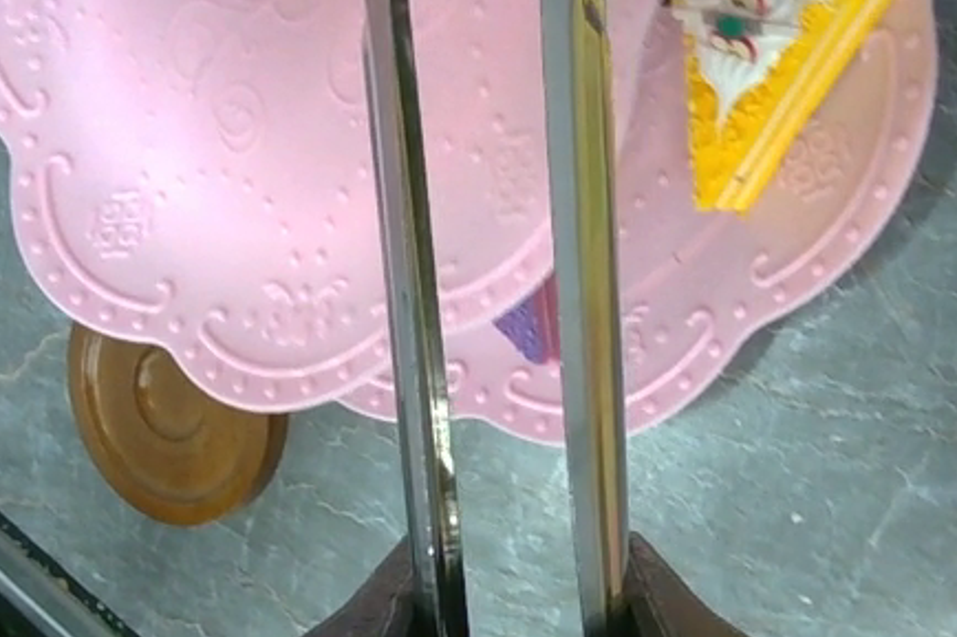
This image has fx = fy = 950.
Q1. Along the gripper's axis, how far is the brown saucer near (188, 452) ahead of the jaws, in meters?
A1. Roughly 0.158 meters

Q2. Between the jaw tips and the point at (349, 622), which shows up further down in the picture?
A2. The point at (349, 622)

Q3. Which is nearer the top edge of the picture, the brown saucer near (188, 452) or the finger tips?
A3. The brown saucer near (188, 452)

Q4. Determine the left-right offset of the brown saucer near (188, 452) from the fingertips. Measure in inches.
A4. Left by 5.4 inches

